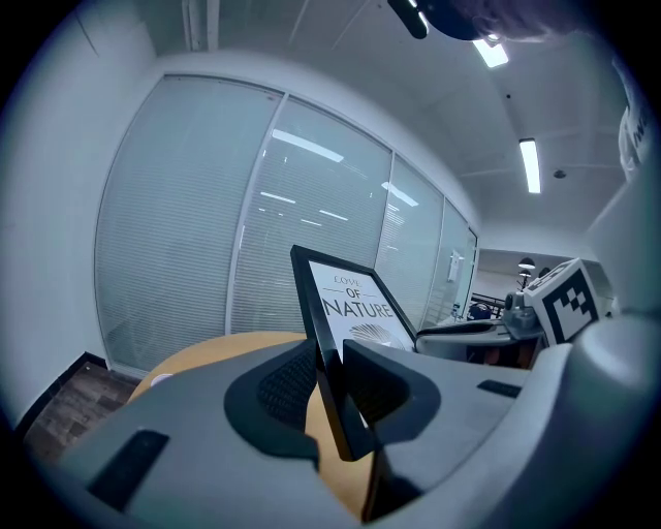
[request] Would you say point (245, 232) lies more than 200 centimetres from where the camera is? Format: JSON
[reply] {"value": false}
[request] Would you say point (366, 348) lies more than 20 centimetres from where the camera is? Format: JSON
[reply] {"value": false}
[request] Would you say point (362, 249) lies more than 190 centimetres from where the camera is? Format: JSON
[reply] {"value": false}
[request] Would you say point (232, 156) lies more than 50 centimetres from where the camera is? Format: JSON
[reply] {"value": true}
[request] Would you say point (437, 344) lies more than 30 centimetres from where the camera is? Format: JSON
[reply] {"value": false}
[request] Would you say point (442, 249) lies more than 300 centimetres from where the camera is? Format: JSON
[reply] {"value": false}
